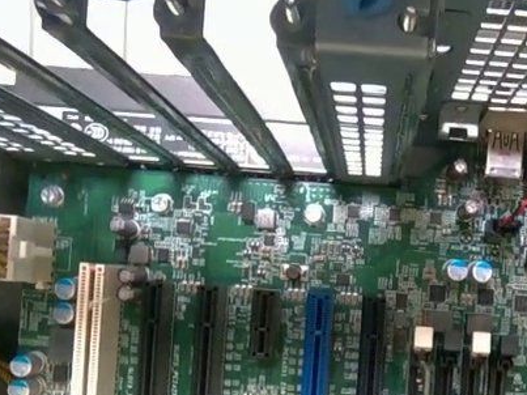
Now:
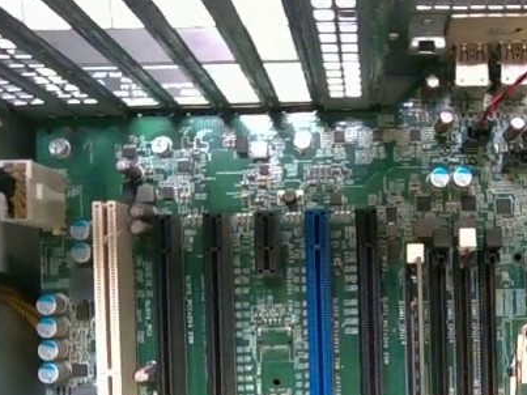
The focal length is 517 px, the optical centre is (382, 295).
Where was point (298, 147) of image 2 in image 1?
[308, 219]
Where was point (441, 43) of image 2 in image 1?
[474, 132]
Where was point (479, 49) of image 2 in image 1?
[514, 136]
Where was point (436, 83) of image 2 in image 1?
[464, 167]
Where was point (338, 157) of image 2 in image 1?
[349, 234]
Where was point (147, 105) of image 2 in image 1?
[149, 160]
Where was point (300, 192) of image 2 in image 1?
[305, 268]
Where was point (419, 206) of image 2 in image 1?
[432, 295]
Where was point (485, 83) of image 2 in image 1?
[518, 174]
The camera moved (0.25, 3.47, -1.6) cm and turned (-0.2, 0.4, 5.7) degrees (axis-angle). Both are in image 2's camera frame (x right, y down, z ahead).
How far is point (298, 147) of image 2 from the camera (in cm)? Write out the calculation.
Same point in image 1: (308, 219)
Lens distortion: small
Corrected for the turn = (308, 219) rotated by (0.2, -0.4, -5.7) degrees = (297, 225)
Parallax in y = 225 - 147 = 78 px
Pixels from centre = 225 - 295 = -70 px
Depth = (focal length · move down - pixels from centre · move ahead) / parallax = (517 · 3.47 - (-70) · (-1.6)) / 78 = (1793.99 - 112) / 78 = 1681.99 / 78 = 21.6 cm
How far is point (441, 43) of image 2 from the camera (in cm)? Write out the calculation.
Same point in image 1: (474, 132)
Lens distortion: small
Corrected for the turn = (474, 132) rotated by (0.2, -0.4, -5.7) degrees = (454, 122)
Parallax in y = 122 - 43 = 79 px
Pixels from centre = 122 - 295 = -173 px
Depth = (focal length · move down - pixels from centre · move ahead) / parallax = (517 · 3.47 - (-173) · (-1.6)) / 79 = (1793.99 - 276.8) / 79 = 1517.19 / 79 = 19.2 cm
